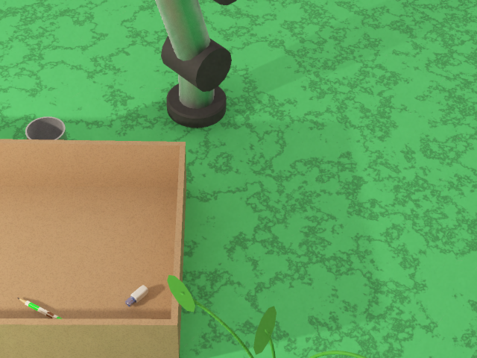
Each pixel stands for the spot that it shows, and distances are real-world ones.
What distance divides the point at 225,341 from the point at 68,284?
0.979 ft

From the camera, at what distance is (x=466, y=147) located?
1.534m

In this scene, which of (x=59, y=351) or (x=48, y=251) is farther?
(x=48, y=251)

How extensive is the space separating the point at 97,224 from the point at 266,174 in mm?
358

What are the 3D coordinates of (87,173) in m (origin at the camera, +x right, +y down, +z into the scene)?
(-0.295, -0.011, 1.379)

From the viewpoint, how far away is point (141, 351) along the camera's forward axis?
1.117 meters

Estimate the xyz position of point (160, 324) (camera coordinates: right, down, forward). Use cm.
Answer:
(-11.7, 21.8, 106.2)

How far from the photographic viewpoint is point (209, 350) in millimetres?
1170

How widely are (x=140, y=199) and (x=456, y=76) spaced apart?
83.8 centimetres

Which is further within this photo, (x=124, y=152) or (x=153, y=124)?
(x=153, y=124)

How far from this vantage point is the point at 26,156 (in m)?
1.343

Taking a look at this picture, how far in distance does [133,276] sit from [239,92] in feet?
1.830

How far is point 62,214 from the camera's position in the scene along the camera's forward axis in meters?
1.354

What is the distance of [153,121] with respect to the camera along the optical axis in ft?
5.085

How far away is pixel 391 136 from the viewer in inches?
61.00

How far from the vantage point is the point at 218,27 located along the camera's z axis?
1805 mm

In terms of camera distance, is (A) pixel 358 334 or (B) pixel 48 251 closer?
(A) pixel 358 334
